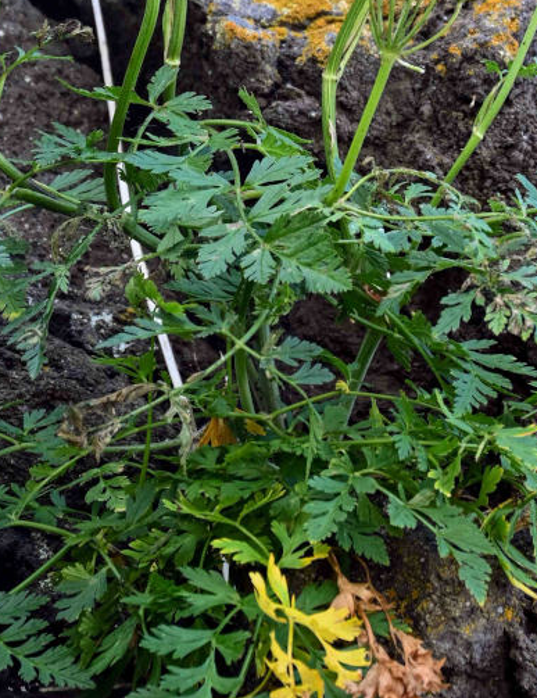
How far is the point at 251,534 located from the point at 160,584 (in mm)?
194

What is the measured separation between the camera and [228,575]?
2.56 m

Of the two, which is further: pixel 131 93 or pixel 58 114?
pixel 58 114

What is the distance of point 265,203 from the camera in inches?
85.1

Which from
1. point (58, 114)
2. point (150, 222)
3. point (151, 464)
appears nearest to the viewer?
point (150, 222)

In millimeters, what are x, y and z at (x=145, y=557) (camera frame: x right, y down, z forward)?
(-228, 381, 2291)

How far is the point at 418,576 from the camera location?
2532 millimetres

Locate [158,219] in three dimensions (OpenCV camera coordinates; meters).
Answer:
(-0.19, -0.23, 2.13)

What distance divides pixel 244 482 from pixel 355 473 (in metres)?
0.21

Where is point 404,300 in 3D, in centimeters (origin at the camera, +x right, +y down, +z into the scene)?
(27, -10, 241)

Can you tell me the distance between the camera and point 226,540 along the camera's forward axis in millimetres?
2160

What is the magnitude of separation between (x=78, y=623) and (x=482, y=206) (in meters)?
1.41

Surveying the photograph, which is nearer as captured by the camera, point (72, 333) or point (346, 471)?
point (346, 471)

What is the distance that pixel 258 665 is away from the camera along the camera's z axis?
2.14 meters

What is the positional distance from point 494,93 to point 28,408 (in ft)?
4.28

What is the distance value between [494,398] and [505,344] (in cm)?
16

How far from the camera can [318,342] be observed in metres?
3.18

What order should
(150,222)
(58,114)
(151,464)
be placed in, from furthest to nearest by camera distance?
(58,114)
(151,464)
(150,222)

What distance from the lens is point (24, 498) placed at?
2.42 metres

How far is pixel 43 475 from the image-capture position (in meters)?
2.44

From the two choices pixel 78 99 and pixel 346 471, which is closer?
pixel 346 471

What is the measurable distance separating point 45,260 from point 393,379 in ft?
3.08

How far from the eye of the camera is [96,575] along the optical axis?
2.35 meters
